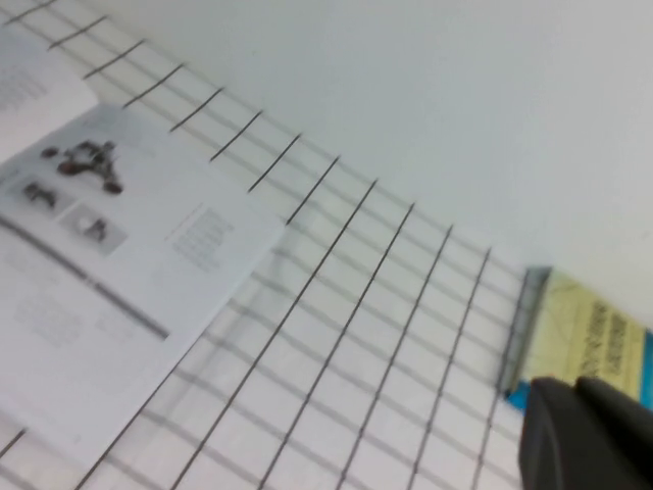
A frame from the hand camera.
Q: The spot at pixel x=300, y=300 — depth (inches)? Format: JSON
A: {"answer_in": 20.3}
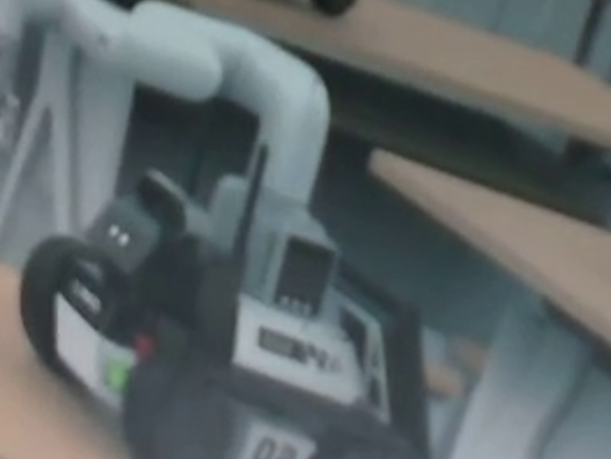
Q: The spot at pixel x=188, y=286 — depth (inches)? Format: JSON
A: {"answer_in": 7.0}
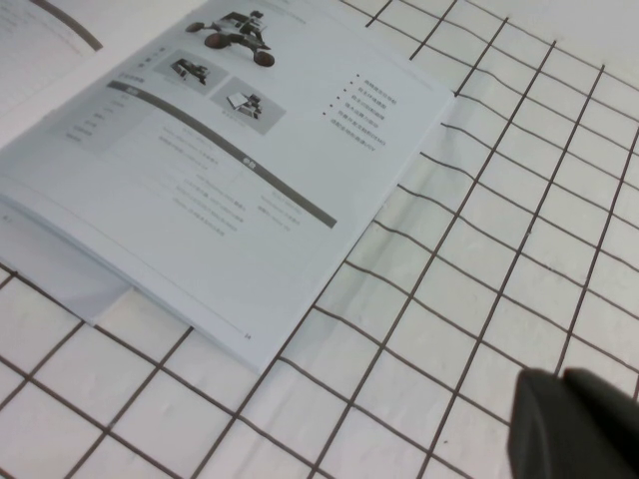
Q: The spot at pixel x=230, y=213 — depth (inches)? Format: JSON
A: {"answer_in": 14.1}
